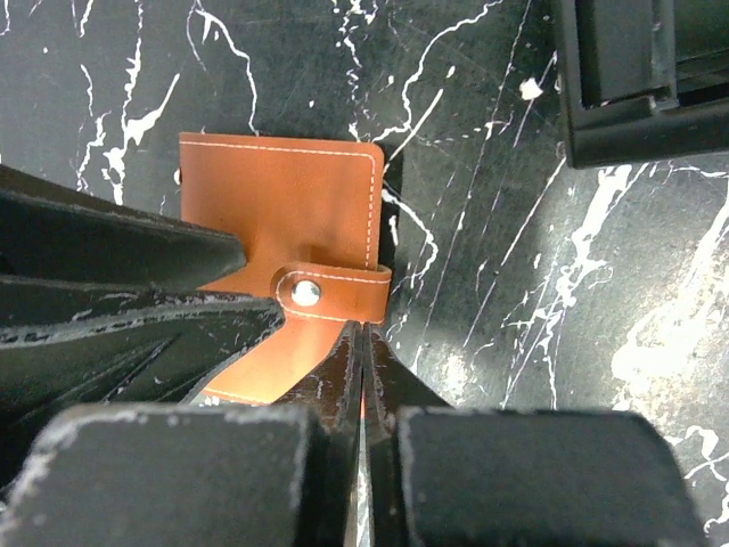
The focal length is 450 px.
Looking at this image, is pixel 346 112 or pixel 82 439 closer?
pixel 82 439

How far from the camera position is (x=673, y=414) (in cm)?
15.9

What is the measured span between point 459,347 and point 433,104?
0.292 ft

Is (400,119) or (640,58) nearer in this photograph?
(640,58)

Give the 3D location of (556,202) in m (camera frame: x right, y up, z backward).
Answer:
(0.063, 0.026, -0.150)

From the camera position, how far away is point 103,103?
18.1 centimetres

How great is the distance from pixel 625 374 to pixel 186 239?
160mm

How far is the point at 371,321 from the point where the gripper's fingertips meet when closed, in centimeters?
1.3

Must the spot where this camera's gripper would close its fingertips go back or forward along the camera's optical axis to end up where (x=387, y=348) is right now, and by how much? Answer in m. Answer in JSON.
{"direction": "back", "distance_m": 0.031}

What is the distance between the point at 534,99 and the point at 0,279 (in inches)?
5.95

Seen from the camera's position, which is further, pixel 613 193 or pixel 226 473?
pixel 613 193

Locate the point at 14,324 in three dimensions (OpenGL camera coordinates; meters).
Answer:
(-0.066, -0.009, -0.083)

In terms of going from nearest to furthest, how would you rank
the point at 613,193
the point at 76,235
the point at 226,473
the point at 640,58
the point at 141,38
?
the point at 226,473, the point at 640,58, the point at 76,235, the point at 613,193, the point at 141,38

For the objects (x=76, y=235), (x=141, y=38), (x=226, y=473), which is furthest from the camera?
(x=141, y=38)

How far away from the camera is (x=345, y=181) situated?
153 mm

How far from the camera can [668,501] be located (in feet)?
0.100

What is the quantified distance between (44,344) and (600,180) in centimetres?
15.9

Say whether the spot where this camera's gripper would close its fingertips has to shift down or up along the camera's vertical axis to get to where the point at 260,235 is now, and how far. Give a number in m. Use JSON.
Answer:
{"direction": "up", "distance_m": 0.035}

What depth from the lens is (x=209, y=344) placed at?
0.128 metres

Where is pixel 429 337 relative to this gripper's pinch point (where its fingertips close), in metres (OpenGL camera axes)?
(0.025, -0.004, -0.024)

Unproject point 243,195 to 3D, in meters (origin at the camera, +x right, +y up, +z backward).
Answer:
(-0.046, 0.030, -0.164)

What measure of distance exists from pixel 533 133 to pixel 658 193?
4.4 centimetres

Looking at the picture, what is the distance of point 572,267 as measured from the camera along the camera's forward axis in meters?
0.155

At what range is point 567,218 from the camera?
0.151m

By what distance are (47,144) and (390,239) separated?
0.157m

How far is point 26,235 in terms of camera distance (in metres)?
0.113

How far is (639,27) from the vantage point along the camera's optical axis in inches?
3.88
